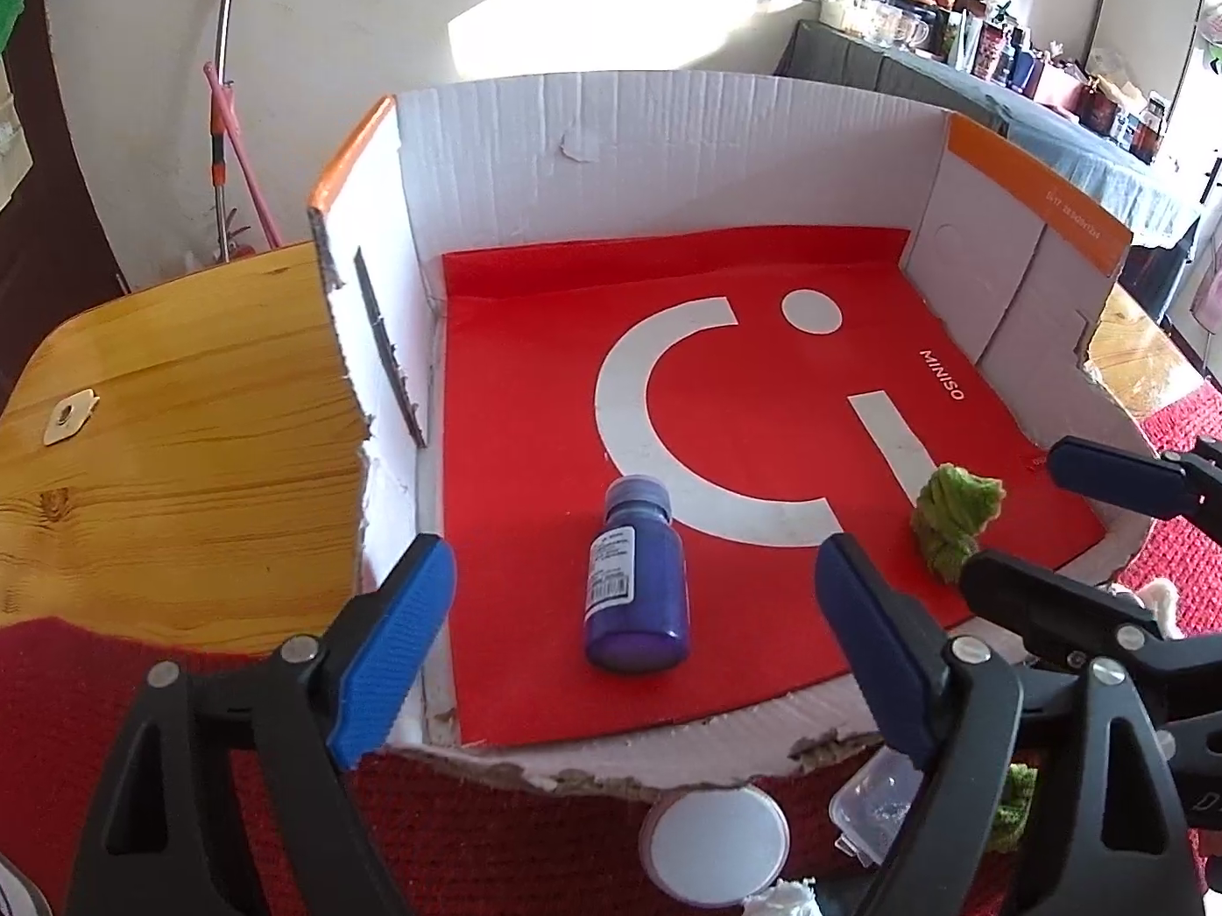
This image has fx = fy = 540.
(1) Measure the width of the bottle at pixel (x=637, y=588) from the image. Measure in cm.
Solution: 2.7 centimetres
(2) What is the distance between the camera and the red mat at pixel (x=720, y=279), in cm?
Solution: 27.4 centimetres
